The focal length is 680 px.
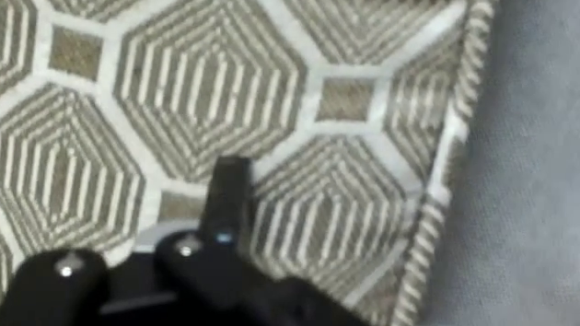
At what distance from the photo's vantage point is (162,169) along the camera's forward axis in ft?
0.552

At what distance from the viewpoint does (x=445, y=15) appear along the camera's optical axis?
0.531ft

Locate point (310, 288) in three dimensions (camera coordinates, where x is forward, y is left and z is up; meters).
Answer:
(0.098, -0.003, -0.018)

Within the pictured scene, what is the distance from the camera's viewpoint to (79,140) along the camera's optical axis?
172 millimetres

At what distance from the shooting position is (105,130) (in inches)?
6.67

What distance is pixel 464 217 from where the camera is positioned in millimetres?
227

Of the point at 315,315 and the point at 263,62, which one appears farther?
the point at 263,62

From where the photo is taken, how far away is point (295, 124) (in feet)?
0.534

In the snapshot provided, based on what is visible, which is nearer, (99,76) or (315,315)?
(315,315)

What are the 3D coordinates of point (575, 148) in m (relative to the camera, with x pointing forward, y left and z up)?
(0.205, -0.087, 0.004)

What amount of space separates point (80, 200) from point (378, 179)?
76 mm

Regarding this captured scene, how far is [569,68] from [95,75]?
0.457ft

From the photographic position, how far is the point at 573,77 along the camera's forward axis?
204mm

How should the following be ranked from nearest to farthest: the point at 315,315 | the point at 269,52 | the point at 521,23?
the point at 315,315 → the point at 269,52 → the point at 521,23

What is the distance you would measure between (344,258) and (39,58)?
9.2 cm

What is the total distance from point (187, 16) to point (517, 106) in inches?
4.44

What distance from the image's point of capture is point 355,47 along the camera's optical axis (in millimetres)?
160
